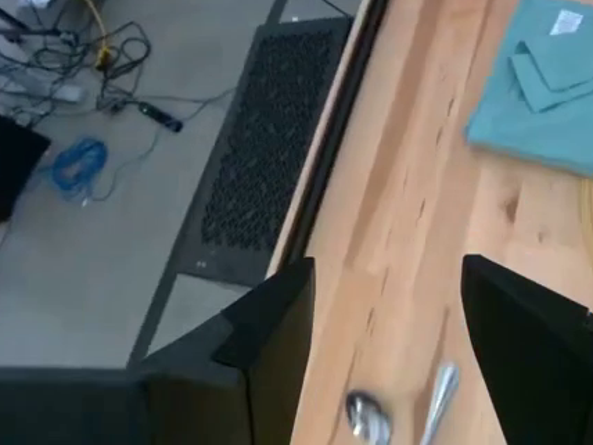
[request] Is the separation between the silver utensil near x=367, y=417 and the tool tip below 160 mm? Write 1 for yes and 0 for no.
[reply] 0
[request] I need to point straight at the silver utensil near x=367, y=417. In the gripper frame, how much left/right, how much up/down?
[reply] right by 5 mm / down by 291 mm
